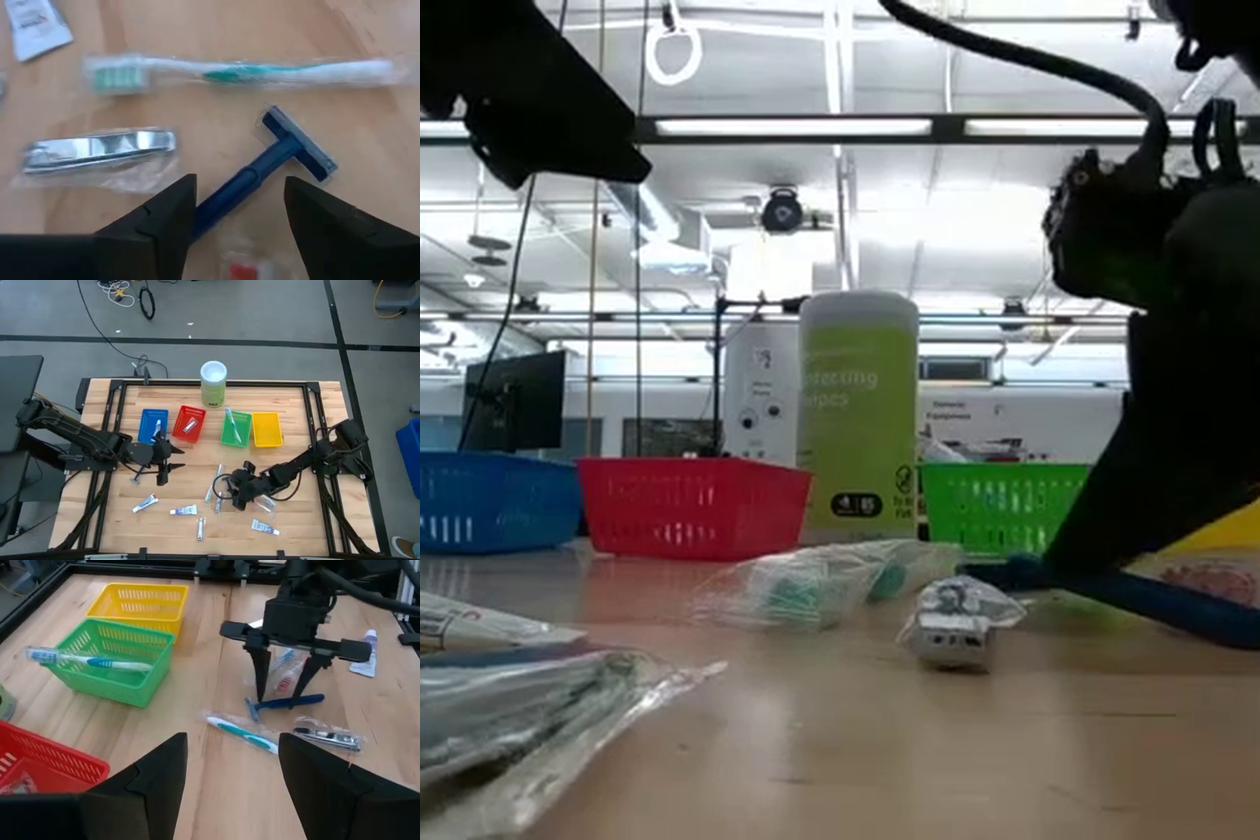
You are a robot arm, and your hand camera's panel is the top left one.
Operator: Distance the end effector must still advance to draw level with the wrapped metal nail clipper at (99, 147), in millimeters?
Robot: ~20 mm
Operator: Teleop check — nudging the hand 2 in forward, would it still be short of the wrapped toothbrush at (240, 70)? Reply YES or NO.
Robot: NO
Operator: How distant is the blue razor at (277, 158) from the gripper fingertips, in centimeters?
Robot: ~1.7 cm
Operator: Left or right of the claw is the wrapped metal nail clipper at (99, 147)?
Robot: Left
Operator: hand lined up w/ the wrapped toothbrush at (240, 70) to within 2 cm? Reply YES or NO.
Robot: NO
